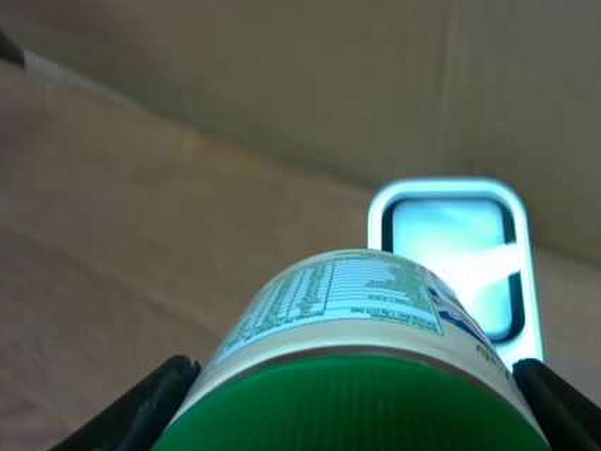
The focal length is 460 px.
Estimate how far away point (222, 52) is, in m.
0.368
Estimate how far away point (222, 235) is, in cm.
36.1
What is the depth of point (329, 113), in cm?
35.0
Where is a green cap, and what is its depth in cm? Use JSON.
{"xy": [336, 412], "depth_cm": 6.0}
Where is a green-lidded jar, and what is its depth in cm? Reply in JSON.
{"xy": [348, 384], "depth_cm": 6.4}
